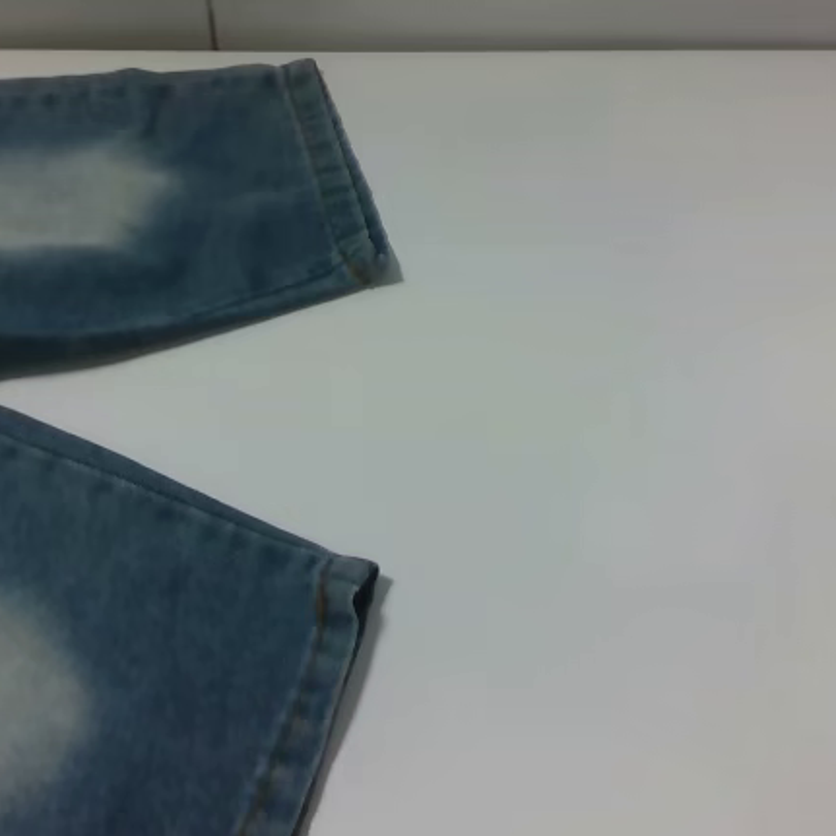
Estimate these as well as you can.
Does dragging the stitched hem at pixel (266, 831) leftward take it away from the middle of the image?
Yes
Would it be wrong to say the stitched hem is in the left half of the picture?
No
